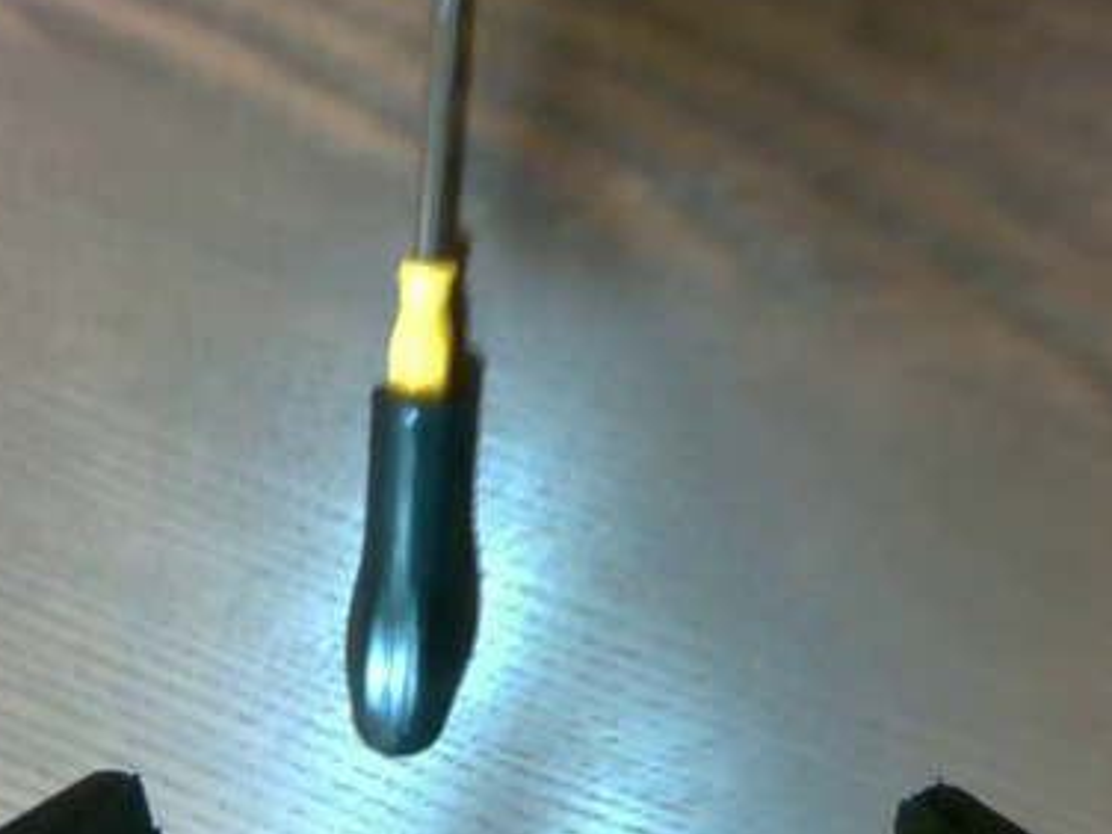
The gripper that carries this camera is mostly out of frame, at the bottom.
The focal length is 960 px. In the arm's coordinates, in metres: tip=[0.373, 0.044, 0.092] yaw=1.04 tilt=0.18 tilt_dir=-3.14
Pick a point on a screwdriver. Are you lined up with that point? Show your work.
Screwdriver: at (415, 592)
Going straight down, the gripper lands at: (574, 501)
Offset right in the picture ≈ -0.030 m
Offset up in the picture ≈ -0.014 m
Picture right, in the arm's axes = (cos(yaw), sin(yaw)) = (cos(1.04), sin(1.04)) = (0.506, 0.862)
Picture up, in the arm's axes = (-sin(yaw), cos(yaw)) = (-0.862, 0.506)
Move = offset right × picture right + offset up × picture up = -0.030 × (0.506, 0.862) + (-0.014) × (-0.862, 0.506) = (-0.003, -0.033) m
New position = tip + move = (0.373, 0.044) + (-0.003, -0.033) = (0.370, 0.011) m
Length of the move = √((-0.003)² + (-0.033)²) = 0.033 m
Lined up (within 0.02 m)? 0.033 ≥ 0.02, so no
